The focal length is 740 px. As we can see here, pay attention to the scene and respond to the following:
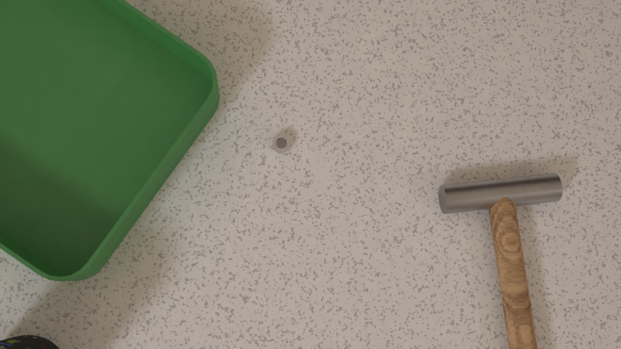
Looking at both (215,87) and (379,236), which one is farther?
(379,236)

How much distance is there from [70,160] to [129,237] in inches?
3.49

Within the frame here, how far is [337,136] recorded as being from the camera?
698 mm

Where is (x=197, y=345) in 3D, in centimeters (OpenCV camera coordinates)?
(-10.1, 15.3, 66.0)

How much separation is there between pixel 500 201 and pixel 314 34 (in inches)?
9.27

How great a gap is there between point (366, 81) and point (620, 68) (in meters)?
0.255

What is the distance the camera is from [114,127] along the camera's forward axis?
0.678 metres

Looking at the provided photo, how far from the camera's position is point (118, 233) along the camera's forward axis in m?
0.628

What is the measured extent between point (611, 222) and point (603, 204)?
1.9 centimetres

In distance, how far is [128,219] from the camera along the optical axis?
633 mm

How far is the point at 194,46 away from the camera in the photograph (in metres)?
0.698

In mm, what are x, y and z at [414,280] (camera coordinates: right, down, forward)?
(96, 99, 685)

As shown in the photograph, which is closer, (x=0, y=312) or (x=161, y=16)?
(x=0, y=312)

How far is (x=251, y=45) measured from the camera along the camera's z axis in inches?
27.67

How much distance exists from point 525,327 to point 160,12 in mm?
445

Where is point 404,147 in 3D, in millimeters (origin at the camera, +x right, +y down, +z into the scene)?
(89, -26, 702)

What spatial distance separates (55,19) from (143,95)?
10.9cm

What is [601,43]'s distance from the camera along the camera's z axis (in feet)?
2.406

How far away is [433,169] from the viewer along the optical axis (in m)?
0.701

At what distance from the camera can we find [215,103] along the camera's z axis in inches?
26.18
